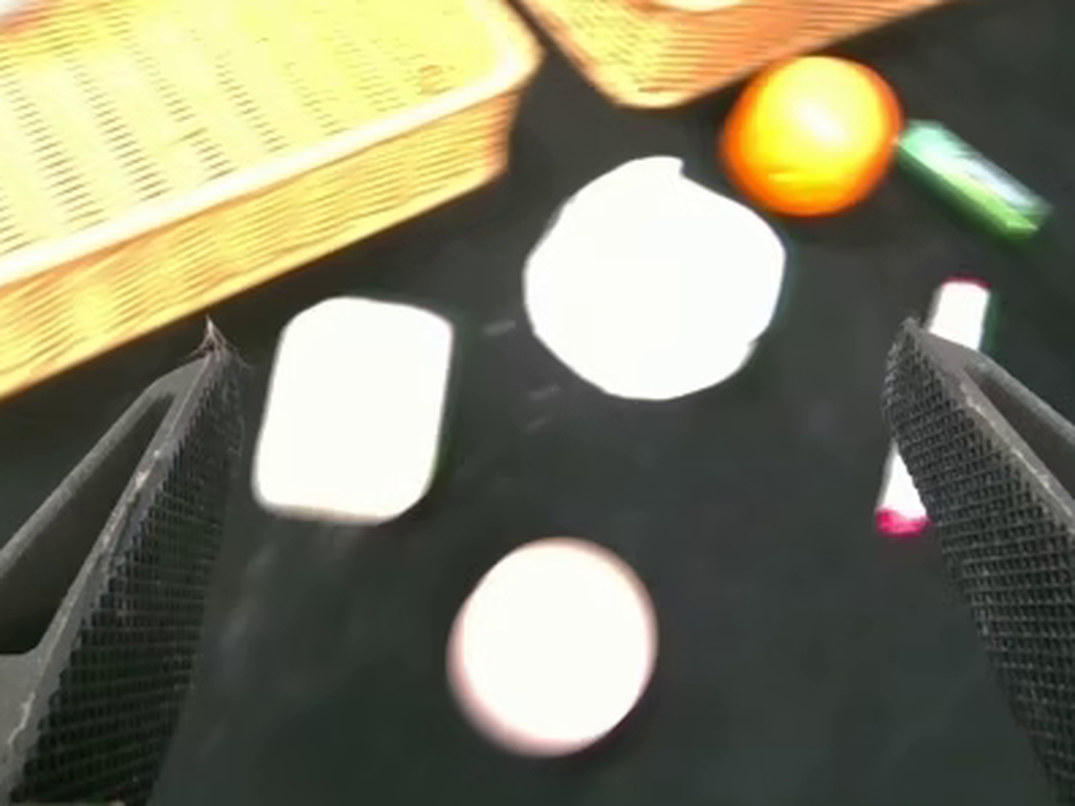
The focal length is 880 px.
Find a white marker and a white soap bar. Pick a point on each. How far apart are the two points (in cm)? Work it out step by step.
White marker: pixel (962, 297), depth: about 44.1 cm
White soap bar: pixel (348, 446), depth: about 32.4 cm
Offset in the image plane: about 29.9 cm
Depth offset = 44.1 - 32.4 = 11.7 cm
Distance = sqrt(offset in the image plane^2 + depth offset^2) = sqrt(29.9^2 + 11.7^2) = 32.1 cm
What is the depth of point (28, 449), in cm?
32.5
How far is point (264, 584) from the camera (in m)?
0.317
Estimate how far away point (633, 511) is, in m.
0.359
